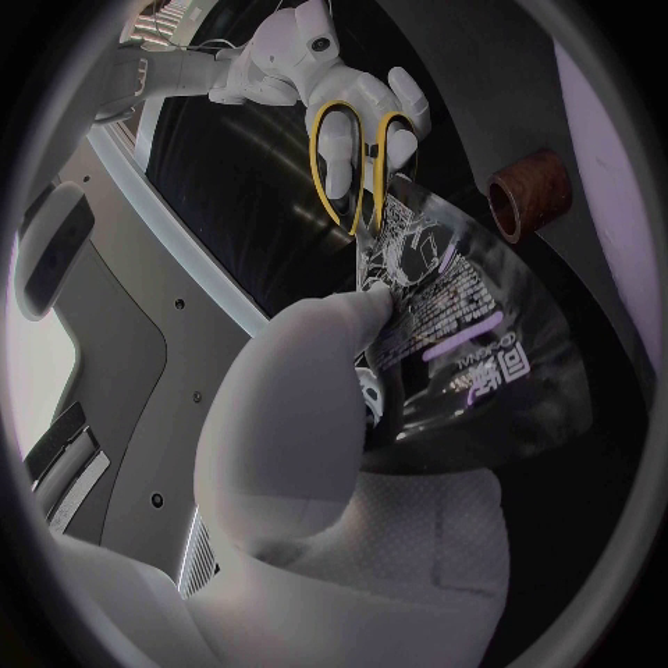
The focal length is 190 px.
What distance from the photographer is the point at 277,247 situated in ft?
3.999

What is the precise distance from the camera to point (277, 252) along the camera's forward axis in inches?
49.04

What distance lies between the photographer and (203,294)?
1.211m

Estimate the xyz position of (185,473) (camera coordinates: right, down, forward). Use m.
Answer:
(-0.935, 0.695, 0.833)

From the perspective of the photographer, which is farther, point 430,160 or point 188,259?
point 188,259

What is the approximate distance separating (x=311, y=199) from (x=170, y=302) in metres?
1.101

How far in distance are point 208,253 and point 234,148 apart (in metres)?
0.712

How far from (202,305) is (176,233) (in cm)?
53.4

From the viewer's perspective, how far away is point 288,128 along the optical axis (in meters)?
0.779

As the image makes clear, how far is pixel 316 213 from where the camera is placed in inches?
41.70

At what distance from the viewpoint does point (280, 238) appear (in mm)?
1182

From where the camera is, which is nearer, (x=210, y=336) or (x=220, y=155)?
(x=220, y=155)

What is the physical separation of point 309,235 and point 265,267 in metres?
0.418

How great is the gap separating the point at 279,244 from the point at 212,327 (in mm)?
692

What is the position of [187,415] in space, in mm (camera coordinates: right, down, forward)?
(-955, 416, 950)

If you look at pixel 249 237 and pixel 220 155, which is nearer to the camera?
pixel 220 155

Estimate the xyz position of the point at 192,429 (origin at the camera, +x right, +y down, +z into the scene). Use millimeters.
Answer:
(-922, 489, 952)

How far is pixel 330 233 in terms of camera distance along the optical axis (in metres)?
1.122

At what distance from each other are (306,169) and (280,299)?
0.831 meters

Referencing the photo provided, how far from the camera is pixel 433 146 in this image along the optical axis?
736 millimetres

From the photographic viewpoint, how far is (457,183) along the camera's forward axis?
81.2cm
